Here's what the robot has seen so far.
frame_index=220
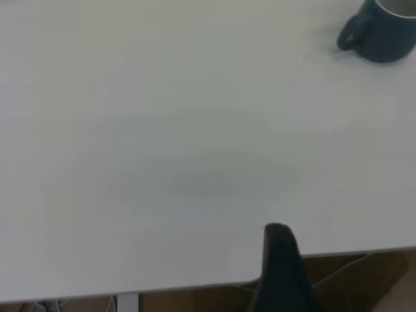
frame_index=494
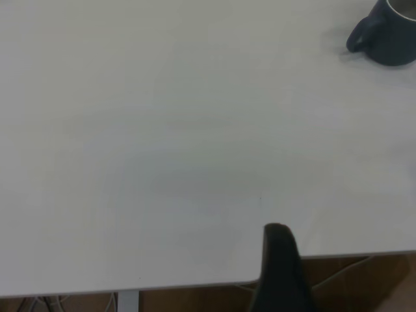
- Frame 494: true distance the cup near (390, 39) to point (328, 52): 8.9 centimetres.
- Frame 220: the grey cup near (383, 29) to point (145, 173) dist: 34.9 centimetres.
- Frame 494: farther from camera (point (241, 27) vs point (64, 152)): Point (241, 27).
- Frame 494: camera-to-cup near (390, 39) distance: 51.6 centimetres.
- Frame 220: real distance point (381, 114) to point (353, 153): 7.4 centimetres.
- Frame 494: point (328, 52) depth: 58.3 centimetres.
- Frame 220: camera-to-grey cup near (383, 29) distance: 50.3 centimetres.
